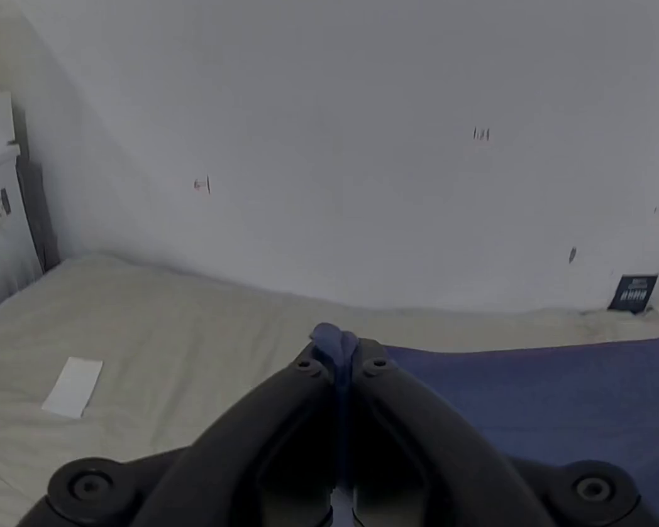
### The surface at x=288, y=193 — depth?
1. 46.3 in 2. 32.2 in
2

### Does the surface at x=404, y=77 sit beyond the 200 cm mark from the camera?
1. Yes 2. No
2

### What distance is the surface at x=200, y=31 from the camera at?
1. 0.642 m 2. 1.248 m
1

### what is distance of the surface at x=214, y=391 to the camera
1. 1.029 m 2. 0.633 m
2

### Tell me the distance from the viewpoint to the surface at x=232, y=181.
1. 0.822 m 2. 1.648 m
1

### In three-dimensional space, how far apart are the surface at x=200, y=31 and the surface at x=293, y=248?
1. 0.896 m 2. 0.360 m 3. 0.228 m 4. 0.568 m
4

